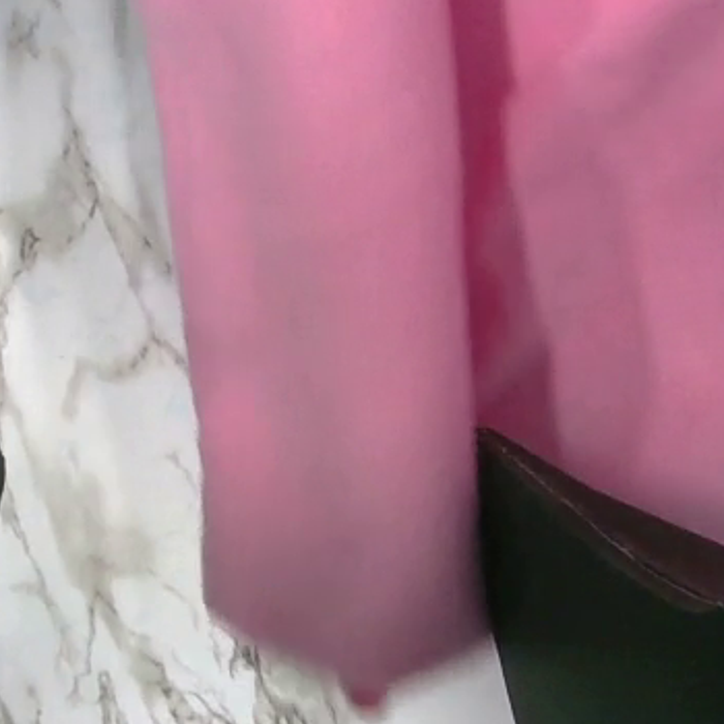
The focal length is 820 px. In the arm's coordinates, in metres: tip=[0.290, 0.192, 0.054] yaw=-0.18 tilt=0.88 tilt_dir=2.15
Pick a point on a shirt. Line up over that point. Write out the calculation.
Shirt: at (319, 257)
Going straight down, the gripper lands at: (227, 451)
Offset right in the image ~ 0.018 m
Offset up in the image ~ 0.037 m
Image right, in the arm's axes = (cos(yaw), sin(yaw)) = (cos(-0.18), sin(-0.18)) = (0.984, -0.179)
Image up, in the arm's axes = (-sin(yaw), cos(yaw)) = (0.179, 0.984)
Move = offset right * image right + offset up * image up = 0.018 * (0.984, -0.179) + 0.037 * (0.179, 0.984) = (0.024, 0.033) m
Target = tip + move = (0.290, 0.192) + (0.024, 0.033) = (0.314, 0.225) m
Length of the move = sqrt(0.024**2 + 0.033**2) = 0.041 m
Lined up to begin with (within 0.02 m)? 0.041 >= 0.02, so no
